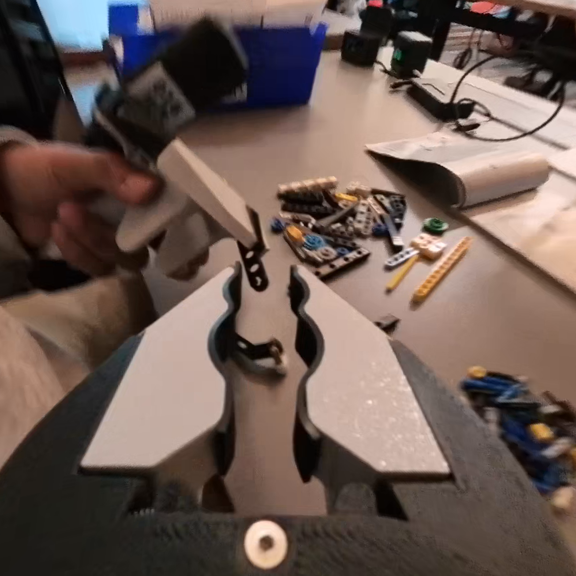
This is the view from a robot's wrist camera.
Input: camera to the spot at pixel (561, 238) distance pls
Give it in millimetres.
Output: 354
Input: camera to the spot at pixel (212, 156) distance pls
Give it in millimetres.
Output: 437
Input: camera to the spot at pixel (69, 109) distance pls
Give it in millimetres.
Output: 544
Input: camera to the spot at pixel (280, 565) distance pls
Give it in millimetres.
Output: 47
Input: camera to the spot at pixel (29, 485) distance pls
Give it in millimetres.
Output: 57
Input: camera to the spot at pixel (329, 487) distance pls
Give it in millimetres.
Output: 75
